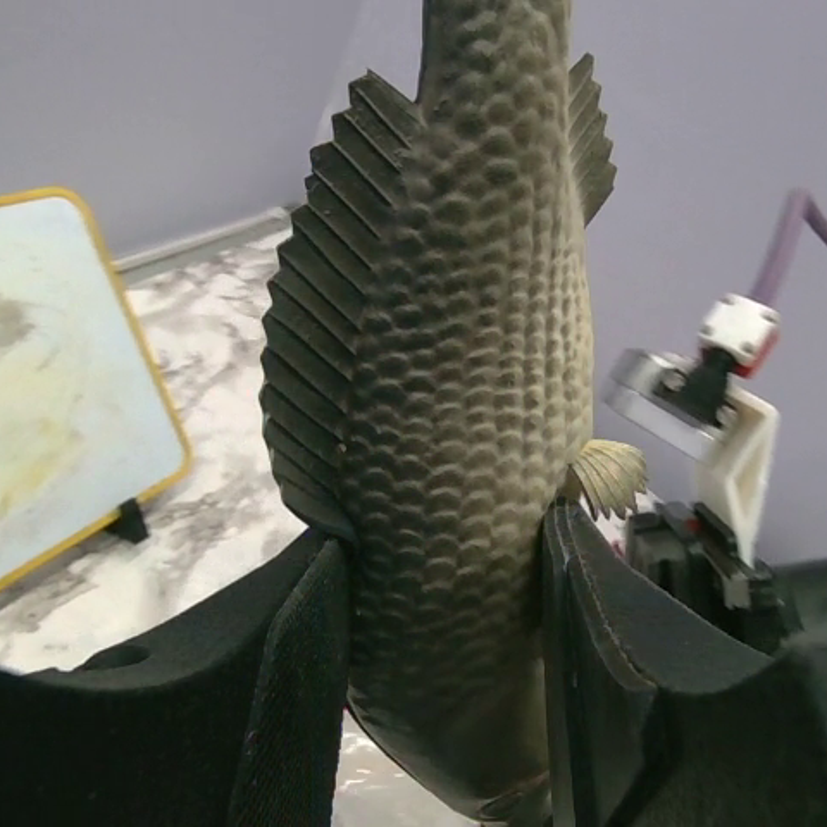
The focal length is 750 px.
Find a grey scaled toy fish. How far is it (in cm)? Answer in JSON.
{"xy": [428, 323], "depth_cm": 11.0}
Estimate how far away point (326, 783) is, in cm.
10.4
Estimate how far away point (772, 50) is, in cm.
63.3
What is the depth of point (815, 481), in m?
0.785
